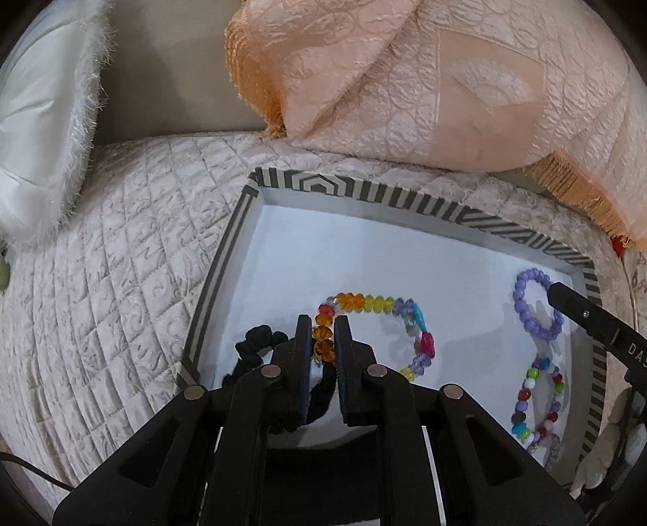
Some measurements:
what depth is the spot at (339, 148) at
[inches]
I'd estimate 8.4 in.

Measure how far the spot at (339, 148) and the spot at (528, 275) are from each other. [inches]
~8.1 in

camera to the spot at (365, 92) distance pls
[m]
About 0.175 m from the camera.

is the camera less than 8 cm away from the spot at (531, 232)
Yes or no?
no

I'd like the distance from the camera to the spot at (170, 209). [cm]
The camera is 18.8 cm from the spot at (170, 209).

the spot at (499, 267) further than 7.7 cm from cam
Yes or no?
yes

